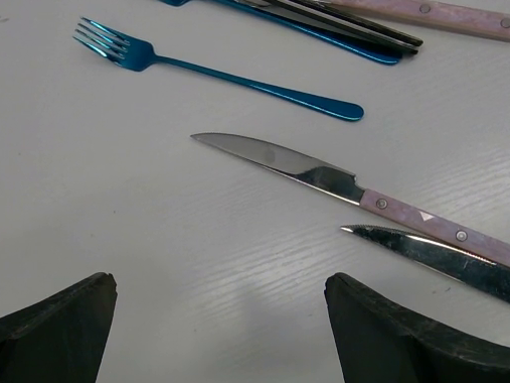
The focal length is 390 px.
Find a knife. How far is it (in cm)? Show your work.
Position in the image: (490, 277)
Edges: (446, 274), (457, 248)
Apparent size = sqrt((457 - 446)^2 + (274 - 248)^2) = 28 px
Actual size ≈ 1.6 cm
Distance from the camera = focal length * actual size / apparent size = 390 * 1.6 / 28 = 22.3 cm
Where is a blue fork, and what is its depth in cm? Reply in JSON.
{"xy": [133, 53], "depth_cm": 28.9}
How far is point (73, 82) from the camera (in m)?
0.303
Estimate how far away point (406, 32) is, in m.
0.248
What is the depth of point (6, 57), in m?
0.323
